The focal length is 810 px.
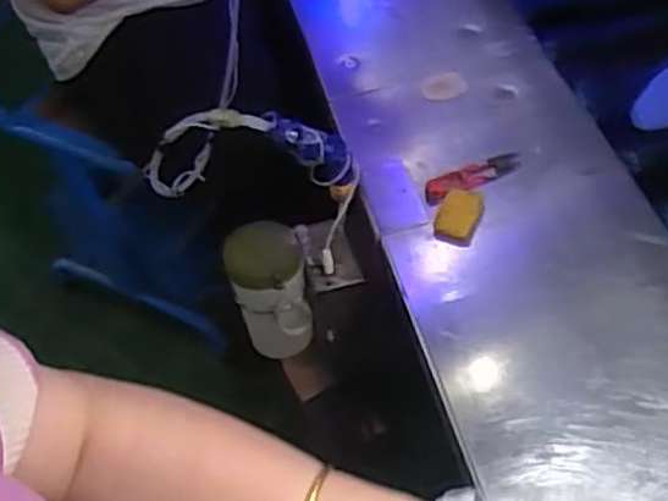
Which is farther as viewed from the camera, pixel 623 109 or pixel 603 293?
pixel 623 109

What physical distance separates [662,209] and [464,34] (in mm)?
300

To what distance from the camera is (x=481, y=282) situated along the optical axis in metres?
0.710

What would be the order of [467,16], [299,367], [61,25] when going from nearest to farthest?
[299,367] < [467,16] < [61,25]

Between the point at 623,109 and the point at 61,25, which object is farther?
the point at 61,25

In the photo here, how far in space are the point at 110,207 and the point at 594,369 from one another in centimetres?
100.5

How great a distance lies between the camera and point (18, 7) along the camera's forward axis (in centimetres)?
111.1

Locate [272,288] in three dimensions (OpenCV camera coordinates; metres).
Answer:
(-0.059, 0.037, 0.783)

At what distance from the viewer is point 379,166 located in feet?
2.580

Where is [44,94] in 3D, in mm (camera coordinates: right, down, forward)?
(-455, -245, 1268)

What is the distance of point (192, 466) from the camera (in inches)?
15.35

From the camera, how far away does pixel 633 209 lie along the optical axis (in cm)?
73.3

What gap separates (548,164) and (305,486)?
480mm

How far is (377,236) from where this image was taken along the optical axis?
0.743 m

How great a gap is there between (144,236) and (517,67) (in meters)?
0.805

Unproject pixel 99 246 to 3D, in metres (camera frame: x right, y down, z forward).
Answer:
(-0.429, -0.008, 1.478)

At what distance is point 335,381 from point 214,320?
0.718 metres

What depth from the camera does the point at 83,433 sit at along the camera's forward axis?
385 millimetres

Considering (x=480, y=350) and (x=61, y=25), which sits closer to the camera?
(x=480, y=350)

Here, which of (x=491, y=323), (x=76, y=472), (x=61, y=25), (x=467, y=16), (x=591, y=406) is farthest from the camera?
(x=61, y=25)

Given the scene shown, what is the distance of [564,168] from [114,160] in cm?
70.3

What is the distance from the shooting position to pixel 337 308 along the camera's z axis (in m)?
0.839

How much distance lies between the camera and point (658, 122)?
87.7 centimetres
